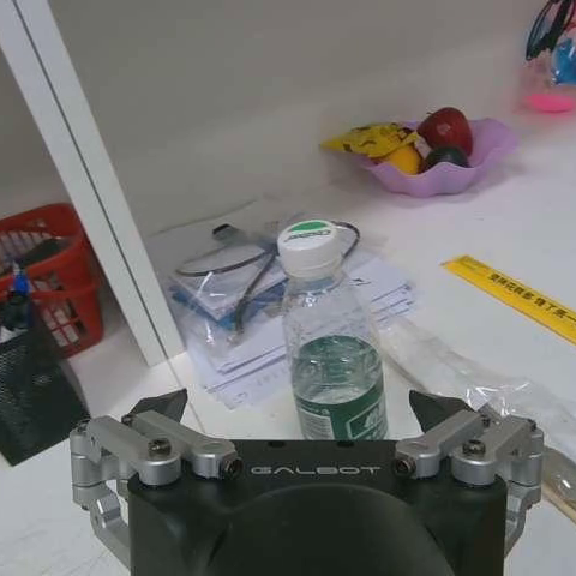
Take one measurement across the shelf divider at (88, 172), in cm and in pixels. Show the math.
True span ≈ 3.8 cm
Edges: (63, 184), (110, 162)
Apparent span = sqrt((110 - 63)^2 + (184 - 162)^2) = 52 px
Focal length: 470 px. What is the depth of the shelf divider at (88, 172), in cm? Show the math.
Distance from the camera = focal length * true span / apparent span = 470 * 3.8 / 52 = 34.3 cm
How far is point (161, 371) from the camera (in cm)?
44.8
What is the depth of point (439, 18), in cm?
70.9
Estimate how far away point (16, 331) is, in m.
0.343
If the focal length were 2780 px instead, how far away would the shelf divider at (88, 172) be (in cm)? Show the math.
Distance from the camera = focal length * true span / apparent span = 2780 * 3.8 / 52 = 203.2 cm
